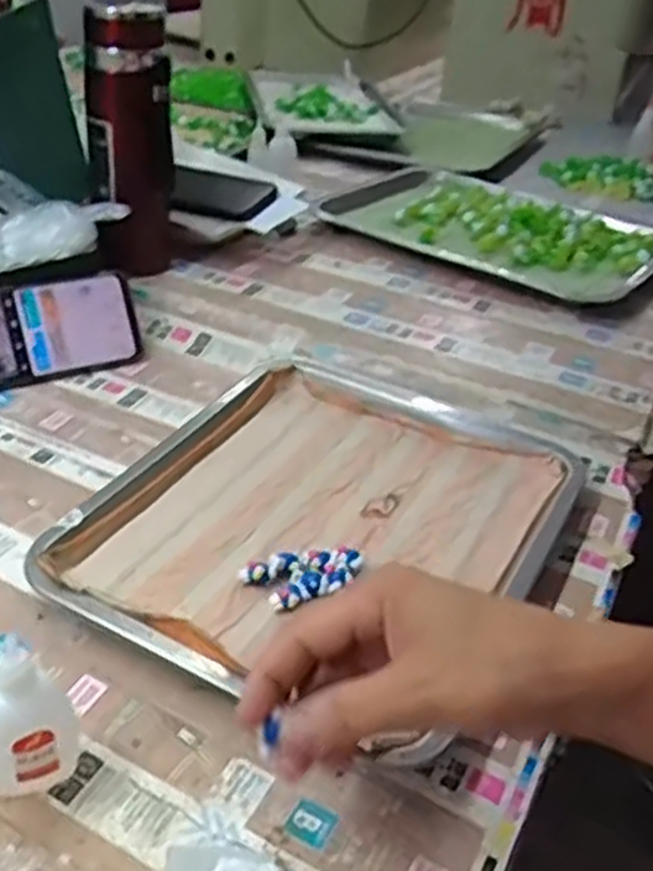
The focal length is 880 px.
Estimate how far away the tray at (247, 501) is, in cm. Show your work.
Endpoints: (52, 602), (545, 439)
Actual span ≈ 34.4 cm
Apparent span = √((545 - 52)² + (602 - 439)²) = 519 px
Depth = focal length × actual span / apparent span = 880 × 34.4 / 519 = 58.3 cm
